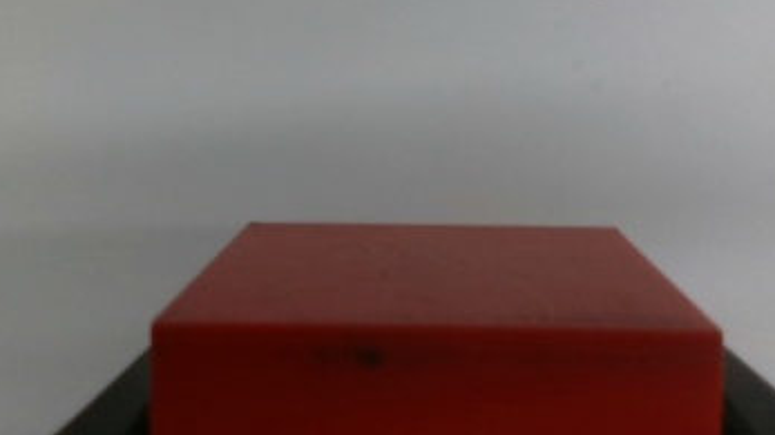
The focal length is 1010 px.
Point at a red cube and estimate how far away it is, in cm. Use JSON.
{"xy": [434, 382], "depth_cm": 9.7}
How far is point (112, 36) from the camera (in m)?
0.208
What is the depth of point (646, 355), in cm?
9.9
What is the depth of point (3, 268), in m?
0.212
